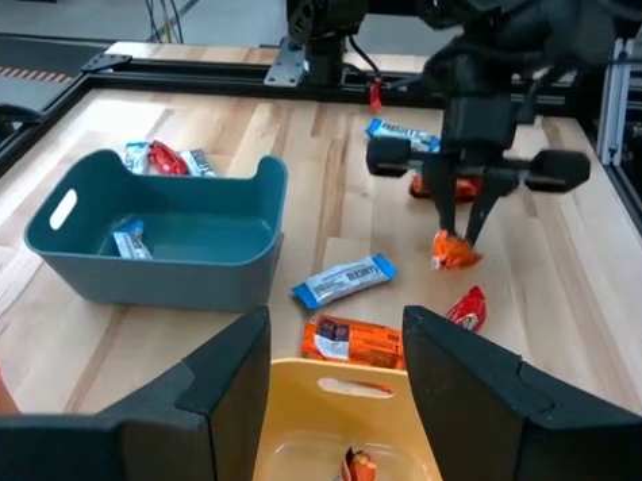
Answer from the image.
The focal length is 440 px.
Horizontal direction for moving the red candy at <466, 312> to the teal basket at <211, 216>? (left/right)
left

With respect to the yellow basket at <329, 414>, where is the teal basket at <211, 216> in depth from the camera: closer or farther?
farther

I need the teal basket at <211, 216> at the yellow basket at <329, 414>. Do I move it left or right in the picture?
right

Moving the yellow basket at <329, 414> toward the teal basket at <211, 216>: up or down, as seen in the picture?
up

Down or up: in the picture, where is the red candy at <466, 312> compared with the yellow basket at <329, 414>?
up

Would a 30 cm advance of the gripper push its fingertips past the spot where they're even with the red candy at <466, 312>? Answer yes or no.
yes

